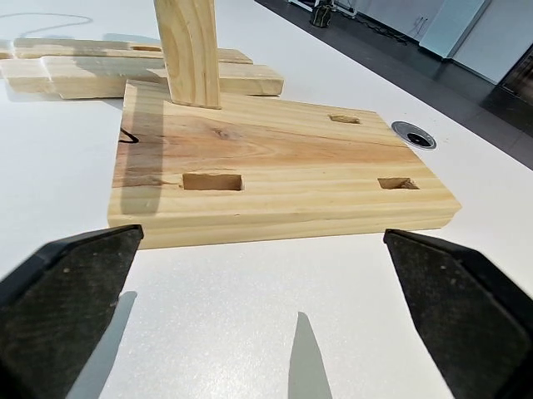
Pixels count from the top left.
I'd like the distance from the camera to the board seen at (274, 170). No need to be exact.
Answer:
The depth is 16 centimetres.
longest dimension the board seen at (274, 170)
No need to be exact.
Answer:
Somewhere around 23 centimetres.
